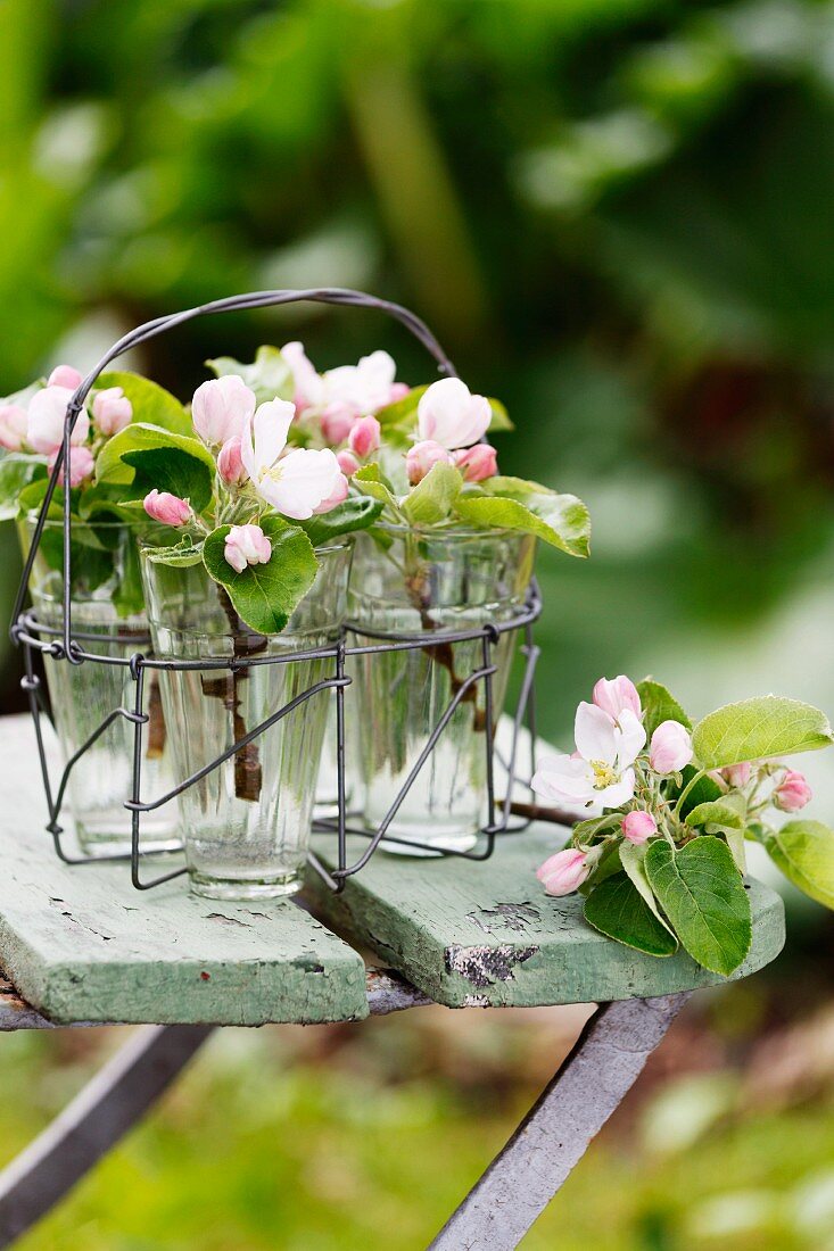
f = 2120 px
### Compute the real length of the green leaf @ [702, 900]. [m] A rough figure will do.
0.05

### Whats the length of the clear drinking glass @ [229, 707]
[m] A rough figure will do.
0.11

